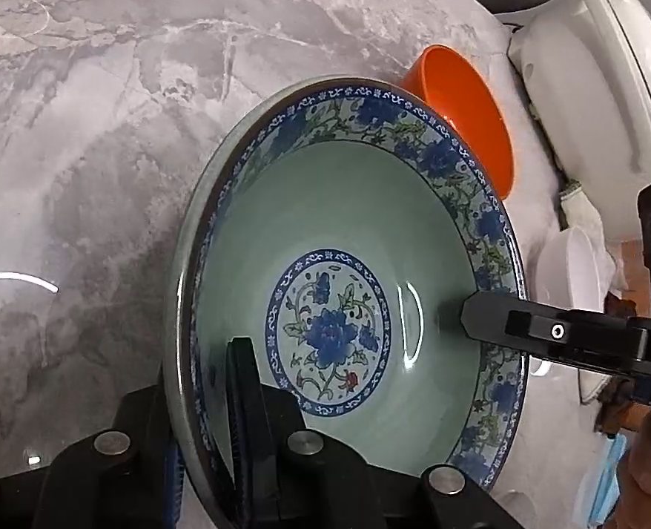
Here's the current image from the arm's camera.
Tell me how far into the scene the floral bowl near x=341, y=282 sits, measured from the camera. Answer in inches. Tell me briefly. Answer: In camera coordinates, the floral bowl near x=341, y=282 has a depth of 6.7 in.
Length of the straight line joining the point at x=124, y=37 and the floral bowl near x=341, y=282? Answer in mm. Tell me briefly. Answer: The 3D distance between the point at x=124, y=37 and the floral bowl near x=341, y=282 comes to 153 mm.
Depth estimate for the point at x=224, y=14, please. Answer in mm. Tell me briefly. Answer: The depth of the point at x=224, y=14 is 230 mm.
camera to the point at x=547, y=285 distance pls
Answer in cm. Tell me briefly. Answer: From where the picture was taken, the point at x=547, y=285 is about 38.3 cm away.
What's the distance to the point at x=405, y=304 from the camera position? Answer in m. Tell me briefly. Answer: The point at x=405, y=304 has a depth from the camera of 0.185 m.
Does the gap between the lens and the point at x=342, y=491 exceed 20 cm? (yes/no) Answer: No.
